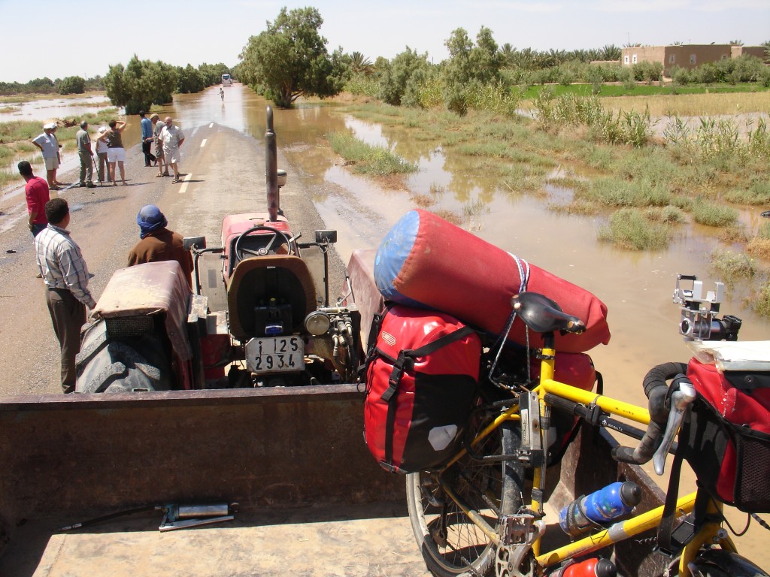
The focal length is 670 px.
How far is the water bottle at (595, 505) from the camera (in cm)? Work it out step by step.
Edges: (559, 525), (641, 491)
True size: about 34.6 cm
Size in pixels = sqrt((641 - 559)^2 + (525 - 491)^2) = 89 px
Depth = focal length * true size / size in pixels = 670 * 34.6 / 89 = 260.5 cm
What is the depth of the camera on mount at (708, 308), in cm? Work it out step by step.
Edges: (680, 320), (741, 320)
True size: about 21.7 cm
Size in pixels = 741 - 680 = 61 px
Depth = focal length * true size / size in pixels = 670 * 21.7 / 61 = 238.3 cm
